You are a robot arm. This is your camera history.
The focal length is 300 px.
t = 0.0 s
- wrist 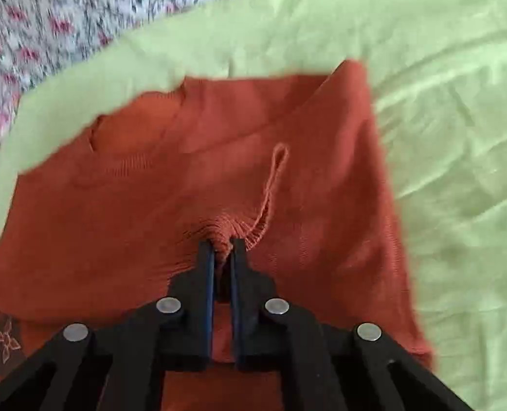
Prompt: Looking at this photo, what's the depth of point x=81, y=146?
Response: 30.9 centimeters.

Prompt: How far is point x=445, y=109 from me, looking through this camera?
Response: 17.5 centimeters.

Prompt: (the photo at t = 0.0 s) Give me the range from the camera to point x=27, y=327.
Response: 21.1 centimeters.

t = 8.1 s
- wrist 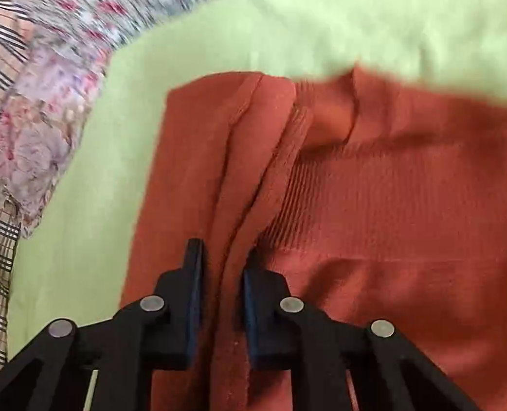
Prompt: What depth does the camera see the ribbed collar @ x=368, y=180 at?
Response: 14.1 centimeters.

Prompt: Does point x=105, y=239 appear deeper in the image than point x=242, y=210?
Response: Yes.

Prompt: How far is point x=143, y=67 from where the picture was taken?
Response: 38.4 centimeters.

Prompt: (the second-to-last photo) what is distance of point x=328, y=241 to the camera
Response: 16.7 centimeters.

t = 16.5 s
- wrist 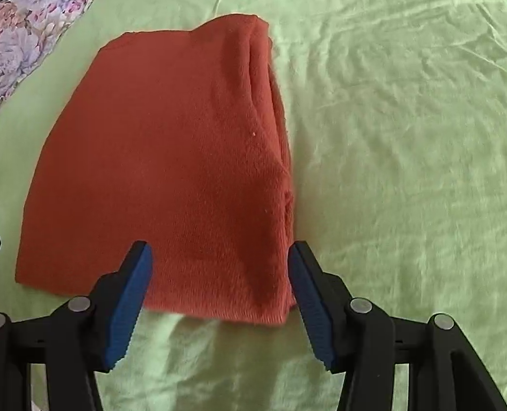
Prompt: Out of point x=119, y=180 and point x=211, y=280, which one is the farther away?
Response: Point x=119, y=180.

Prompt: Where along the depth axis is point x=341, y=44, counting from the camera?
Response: 27.4 centimeters.

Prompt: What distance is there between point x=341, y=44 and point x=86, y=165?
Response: 27.8 centimeters.

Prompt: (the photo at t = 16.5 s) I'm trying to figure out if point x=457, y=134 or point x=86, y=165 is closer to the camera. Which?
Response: Point x=457, y=134.

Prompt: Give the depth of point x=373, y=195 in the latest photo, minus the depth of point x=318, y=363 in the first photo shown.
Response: 11.8 centimeters.

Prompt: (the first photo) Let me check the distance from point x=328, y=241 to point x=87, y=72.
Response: 46.2 centimeters.

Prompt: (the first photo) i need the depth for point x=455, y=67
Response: 17.9 centimeters.

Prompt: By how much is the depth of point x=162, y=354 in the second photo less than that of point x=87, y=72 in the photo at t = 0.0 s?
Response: 33.8 centimeters.

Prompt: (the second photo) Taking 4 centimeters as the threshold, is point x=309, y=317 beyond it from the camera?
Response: Yes.

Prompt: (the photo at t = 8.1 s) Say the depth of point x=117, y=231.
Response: 31.1 centimeters.

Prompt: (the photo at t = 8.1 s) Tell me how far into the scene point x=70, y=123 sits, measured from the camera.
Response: 53.1 centimeters.

